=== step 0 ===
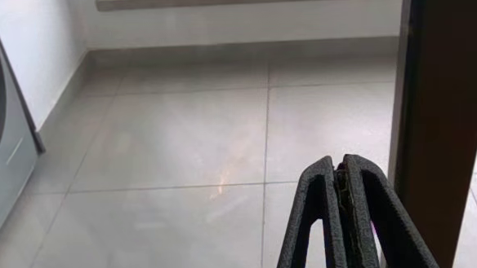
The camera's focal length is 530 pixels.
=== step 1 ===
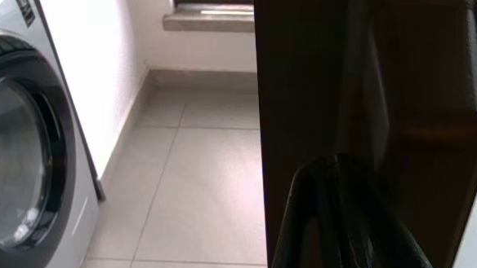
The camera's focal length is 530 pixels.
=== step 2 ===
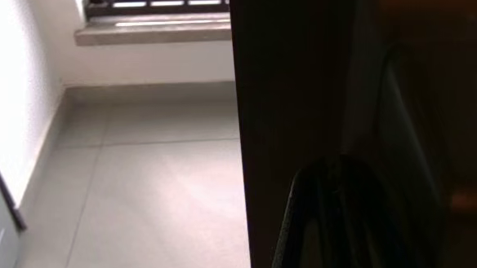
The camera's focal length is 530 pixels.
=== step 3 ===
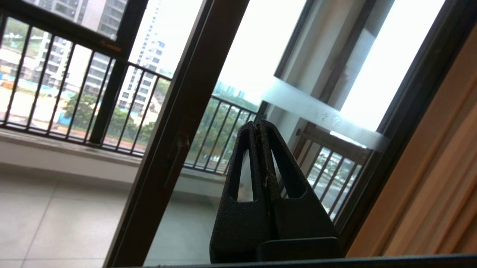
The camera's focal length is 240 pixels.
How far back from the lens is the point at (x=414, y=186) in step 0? Around 58.5 centimeters.
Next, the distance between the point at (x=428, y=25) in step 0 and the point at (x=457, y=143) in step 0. roughly 14.3 centimeters
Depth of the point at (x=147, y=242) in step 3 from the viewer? 60.8 centimeters from the camera.
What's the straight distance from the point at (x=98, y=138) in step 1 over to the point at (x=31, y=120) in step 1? Somewhere around 45.5 centimeters.
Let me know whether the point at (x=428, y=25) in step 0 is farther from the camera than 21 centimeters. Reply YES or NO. YES
